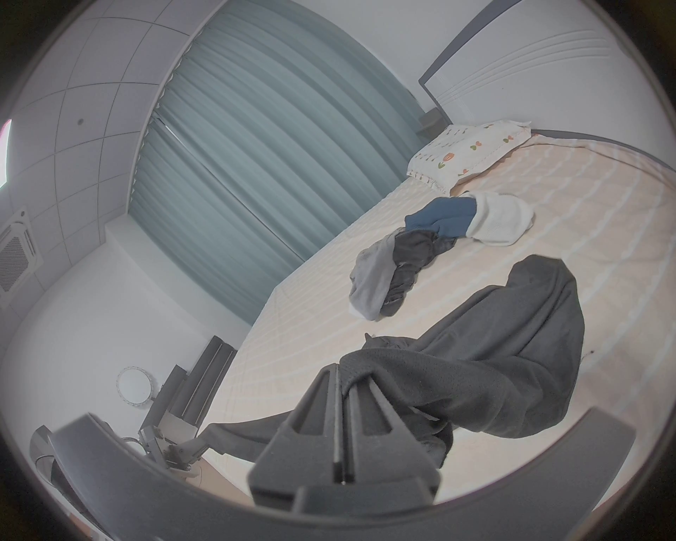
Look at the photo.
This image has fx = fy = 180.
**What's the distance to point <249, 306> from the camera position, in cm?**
Approximately 246.0cm.

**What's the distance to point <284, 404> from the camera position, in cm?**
Approximately 44.1cm.

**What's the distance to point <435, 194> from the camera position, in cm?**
Approximately 64.7cm.

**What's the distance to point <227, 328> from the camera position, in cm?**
Approximately 242.4cm.

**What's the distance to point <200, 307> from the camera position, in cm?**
Approximately 222.9cm.

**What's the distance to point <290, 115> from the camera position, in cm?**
Approximately 116.2cm.

